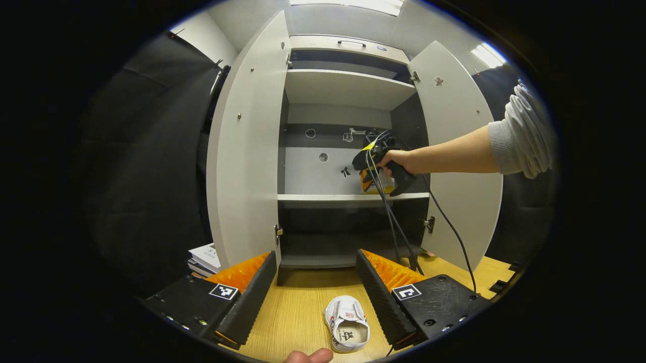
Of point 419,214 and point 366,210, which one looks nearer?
point 419,214

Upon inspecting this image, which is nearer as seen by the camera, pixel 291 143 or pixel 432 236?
pixel 432 236

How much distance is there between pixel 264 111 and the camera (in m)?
0.259

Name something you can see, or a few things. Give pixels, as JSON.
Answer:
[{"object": "pale wooden tabletop", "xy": [298, 312]}]

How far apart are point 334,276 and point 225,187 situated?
19.47 inches

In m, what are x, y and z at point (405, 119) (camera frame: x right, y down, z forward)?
(0.337, -0.293, 0.543)

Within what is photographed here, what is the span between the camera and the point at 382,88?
469 millimetres

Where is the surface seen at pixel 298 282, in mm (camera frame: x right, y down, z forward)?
(-73, 360, 421)

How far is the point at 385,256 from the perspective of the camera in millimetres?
392

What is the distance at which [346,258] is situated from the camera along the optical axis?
0.395 meters

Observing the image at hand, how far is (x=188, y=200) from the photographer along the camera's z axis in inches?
22.91

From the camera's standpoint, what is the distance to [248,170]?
0.212 meters

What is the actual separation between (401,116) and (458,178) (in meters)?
0.404

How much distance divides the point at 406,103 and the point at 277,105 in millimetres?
500

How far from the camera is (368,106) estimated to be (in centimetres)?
62.6

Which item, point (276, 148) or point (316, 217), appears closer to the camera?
point (276, 148)

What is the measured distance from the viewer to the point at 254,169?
0.764ft

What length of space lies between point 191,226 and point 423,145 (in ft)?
3.487
